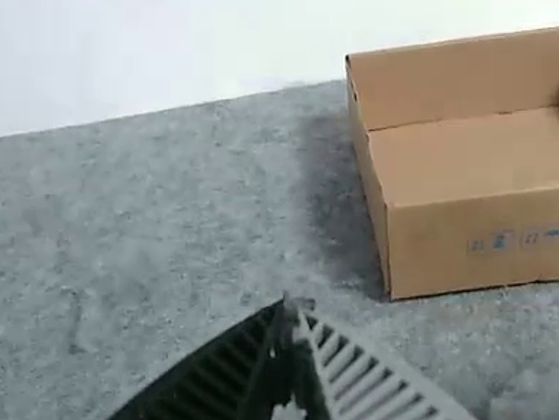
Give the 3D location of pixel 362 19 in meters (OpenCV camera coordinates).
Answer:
(0.056, -0.128, 0.435)

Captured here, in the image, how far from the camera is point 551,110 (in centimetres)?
37.9

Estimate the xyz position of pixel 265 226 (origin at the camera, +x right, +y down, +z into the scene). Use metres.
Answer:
(-0.007, 0.009, 0.337)

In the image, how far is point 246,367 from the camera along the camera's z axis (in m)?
0.10

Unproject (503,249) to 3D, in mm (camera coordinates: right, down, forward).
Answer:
(91, 16, 258)

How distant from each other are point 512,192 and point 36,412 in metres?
0.20

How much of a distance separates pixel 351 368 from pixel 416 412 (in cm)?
1.6

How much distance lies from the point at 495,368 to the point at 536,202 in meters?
0.07

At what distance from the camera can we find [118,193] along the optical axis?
1.255 feet

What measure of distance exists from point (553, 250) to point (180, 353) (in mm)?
161

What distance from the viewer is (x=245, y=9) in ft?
1.39

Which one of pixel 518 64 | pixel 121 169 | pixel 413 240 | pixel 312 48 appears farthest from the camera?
pixel 312 48

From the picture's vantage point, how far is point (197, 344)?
0.914 ft

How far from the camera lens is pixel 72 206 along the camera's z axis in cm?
37.9

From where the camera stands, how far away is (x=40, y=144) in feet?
1.45

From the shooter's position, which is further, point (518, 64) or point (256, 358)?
point (518, 64)

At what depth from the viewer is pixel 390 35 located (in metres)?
0.44

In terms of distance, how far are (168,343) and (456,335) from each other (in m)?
0.12

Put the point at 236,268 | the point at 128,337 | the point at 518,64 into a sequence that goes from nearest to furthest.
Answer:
the point at 128,337
the point at 236,268
the point at 518,64

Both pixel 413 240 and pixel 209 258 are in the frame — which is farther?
pixel 209 258

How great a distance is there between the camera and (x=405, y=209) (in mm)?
245

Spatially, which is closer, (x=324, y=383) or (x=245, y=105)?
(x=324, y=383)

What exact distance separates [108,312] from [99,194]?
0.10m
